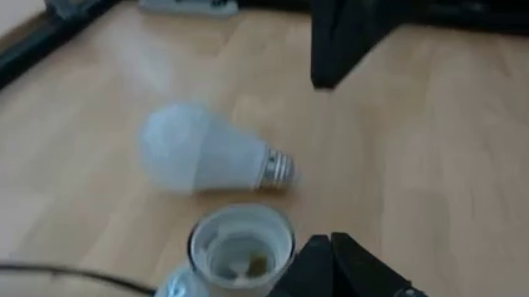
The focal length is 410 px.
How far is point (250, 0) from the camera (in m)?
0.485
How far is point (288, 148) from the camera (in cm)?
30.0
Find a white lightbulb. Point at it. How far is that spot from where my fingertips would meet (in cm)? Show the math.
Where the fingertips would meet: at (330, 252), depth ≈ 11.0 cm
White lightbulb: at (196, 152), depth ≈ 24.5 cm
Forward = object depth - fingertip depth = 24.5 - 11.0 = 13.5 cm
Right of the fingertips ≈ -6.8 cm
Down from the fingertips ≈ -3.7 cm
Distance = √(forward² + right² + down²) = √(13.5² + (-6.8)² + (-3.7)²) = 15.6 cm
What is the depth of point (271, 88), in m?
0.363
